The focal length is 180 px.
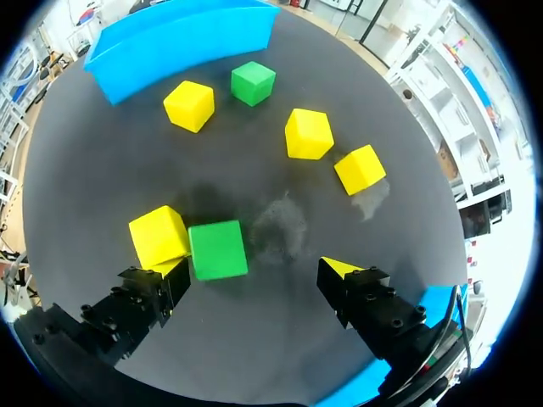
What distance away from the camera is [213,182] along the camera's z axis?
12.8 cm

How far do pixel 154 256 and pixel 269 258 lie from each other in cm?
7.5

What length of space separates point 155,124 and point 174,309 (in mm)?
158

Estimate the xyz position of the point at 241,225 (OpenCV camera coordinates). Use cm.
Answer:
(-1.4, 1.9, 12.3)

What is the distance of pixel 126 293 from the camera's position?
5.1cm

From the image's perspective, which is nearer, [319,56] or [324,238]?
[324,238]

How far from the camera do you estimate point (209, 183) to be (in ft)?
0.420

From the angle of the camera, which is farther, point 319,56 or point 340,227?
point 319,56

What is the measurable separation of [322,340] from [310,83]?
0.258 metres

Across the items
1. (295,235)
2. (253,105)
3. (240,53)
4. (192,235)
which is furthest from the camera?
(240,53)

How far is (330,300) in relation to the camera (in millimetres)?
89

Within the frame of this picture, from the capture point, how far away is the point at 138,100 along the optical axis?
141mm

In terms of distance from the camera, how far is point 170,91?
0.482 feet

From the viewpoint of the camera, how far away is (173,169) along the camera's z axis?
0.127 m

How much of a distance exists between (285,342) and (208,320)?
0.061m

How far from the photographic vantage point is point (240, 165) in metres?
0.134

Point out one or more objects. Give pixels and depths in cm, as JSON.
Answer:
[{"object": "yellow cube", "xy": [158, 236], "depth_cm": 9.1}]

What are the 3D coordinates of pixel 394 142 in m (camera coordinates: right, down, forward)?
(0.165, -0.068, 0.168)
